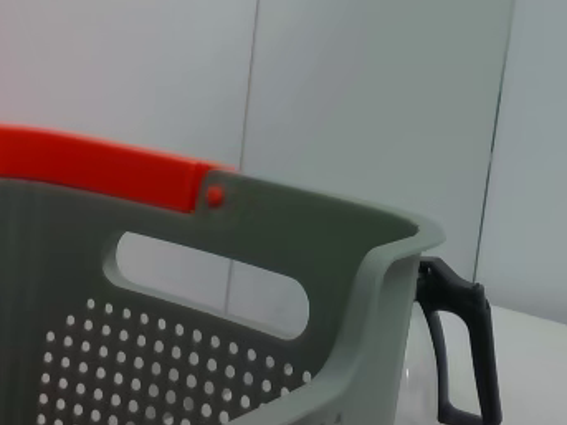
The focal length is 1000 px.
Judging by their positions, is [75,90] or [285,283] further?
[285,283]

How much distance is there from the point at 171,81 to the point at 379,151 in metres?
0.264

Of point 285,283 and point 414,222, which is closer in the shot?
point 414,222

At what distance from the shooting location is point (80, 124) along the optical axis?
1.826 feet

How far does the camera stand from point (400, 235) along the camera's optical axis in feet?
1.220

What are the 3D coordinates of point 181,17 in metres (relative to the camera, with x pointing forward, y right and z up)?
(0.601, -0.061, 0.116)

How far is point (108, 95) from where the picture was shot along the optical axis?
56.8 centimetres

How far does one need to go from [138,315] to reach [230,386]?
57 millimetres

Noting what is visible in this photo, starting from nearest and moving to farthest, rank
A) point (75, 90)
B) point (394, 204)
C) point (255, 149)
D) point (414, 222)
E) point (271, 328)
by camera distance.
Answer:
point (414, 222)
point (271, 328)
point (75, 90)
point (255, 149)
point (394, 204)

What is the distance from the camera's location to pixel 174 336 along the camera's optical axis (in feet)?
1.479

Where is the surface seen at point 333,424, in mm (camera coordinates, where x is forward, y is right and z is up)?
(311, 15, -64)

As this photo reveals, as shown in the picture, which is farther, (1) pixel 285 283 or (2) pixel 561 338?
(2) pixel 561 338

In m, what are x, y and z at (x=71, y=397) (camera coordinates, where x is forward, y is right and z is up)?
(0.478, -0.096, -0.084)

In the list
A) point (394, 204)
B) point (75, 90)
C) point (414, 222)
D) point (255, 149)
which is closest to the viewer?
point (414, 222)

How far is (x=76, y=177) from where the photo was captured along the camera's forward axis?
1.554ft

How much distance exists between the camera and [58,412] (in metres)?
0.482

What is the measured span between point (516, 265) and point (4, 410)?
626 mm

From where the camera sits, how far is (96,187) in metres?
0.469

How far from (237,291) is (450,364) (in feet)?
0.580

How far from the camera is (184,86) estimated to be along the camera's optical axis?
618 mm

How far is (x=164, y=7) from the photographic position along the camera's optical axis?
588mm

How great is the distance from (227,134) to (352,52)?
15.4 centimetres

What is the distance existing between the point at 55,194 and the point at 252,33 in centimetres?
22.9
